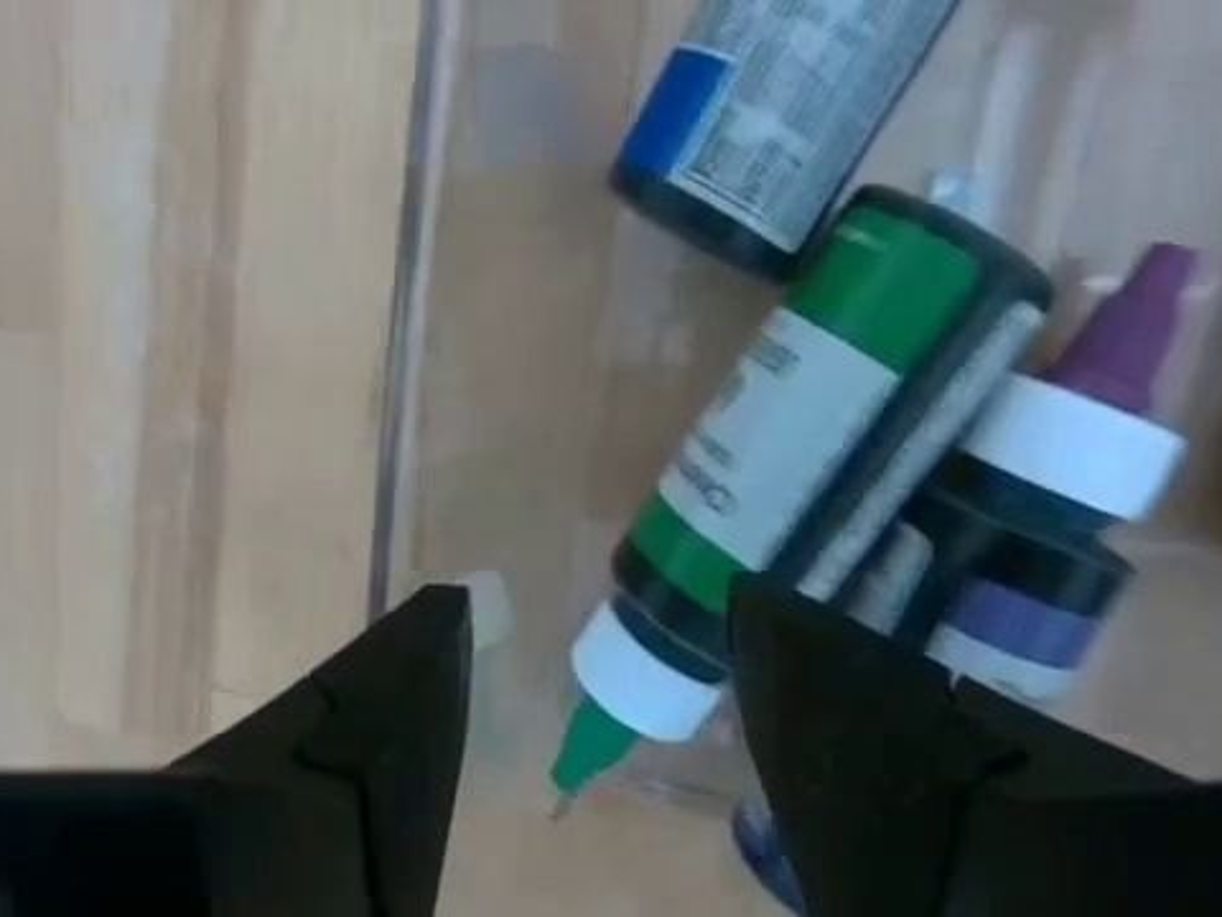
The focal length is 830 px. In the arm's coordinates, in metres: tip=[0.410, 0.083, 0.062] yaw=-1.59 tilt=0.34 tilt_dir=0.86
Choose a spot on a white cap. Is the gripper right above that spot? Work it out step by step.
White cap: at (645, 691)
Where the gripper would land: (626, 560)
Error right in the image ≈ 0.003 m
Error up in the image ≈ -0.021 m
Image right, in the arm's axes = (cos(yaw), sin(yaw)) = (cos(-1.59), sin(-1.59)) = (-0.019, -1.000)
Image up, in the arm's axes = (-sin(yaw), cos(yaw)) = (1.000, -0.019)
Move = error right * image right + error up * image up = 0.003 * (-0.019, -1.000) + (-0.021) * (1.000, -0.019) = (-0.021, -0.003) m
New position = tip + move = (0.410, 0.083) + (-0.021, -0.003) = (0.389, 0.080) m
Length of the move = sqrt((-0.021)^2 + (-0.003)^2) = 0.021 m
Lined up (within 0.02 m)? 0.021 >= 0.02, so no
